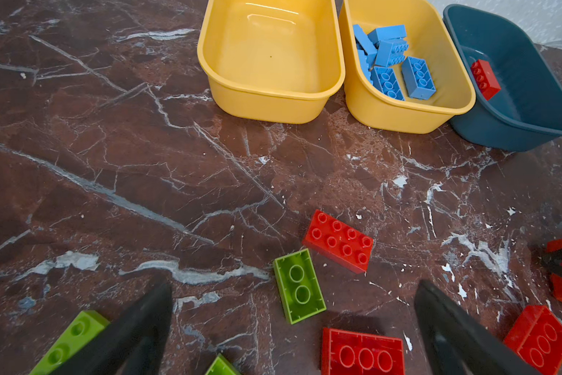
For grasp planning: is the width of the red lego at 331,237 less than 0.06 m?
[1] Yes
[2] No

[1] Yes

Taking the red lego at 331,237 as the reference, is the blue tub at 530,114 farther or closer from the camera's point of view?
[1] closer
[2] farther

[2] farther

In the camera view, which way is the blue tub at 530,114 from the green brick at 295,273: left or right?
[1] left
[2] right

[2] right

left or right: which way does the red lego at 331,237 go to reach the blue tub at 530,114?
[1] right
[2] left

[1] right

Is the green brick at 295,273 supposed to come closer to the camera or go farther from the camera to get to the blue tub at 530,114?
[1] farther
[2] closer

[1] farther

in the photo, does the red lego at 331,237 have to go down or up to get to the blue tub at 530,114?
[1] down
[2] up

[2] up

